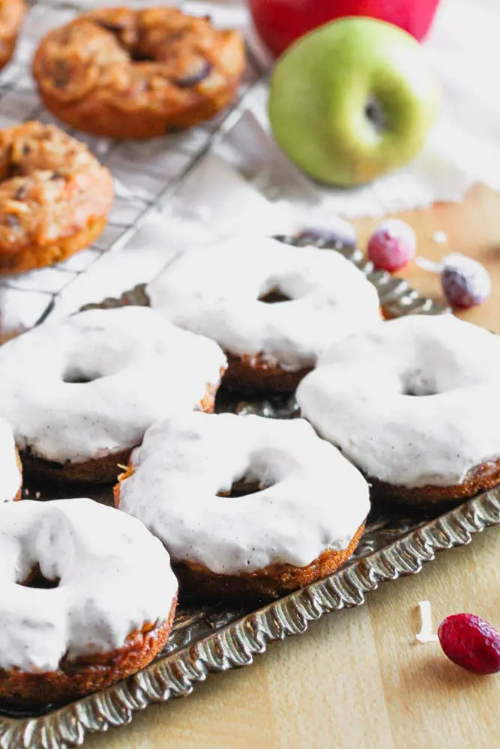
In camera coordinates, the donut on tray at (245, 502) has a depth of 0.473 m.
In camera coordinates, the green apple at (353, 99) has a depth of 0.689 m.
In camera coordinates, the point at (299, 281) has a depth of 0.576 m.
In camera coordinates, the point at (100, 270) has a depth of 0.663 m.
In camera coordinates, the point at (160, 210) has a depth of 0.709 m.
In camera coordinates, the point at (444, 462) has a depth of 0.493 m.
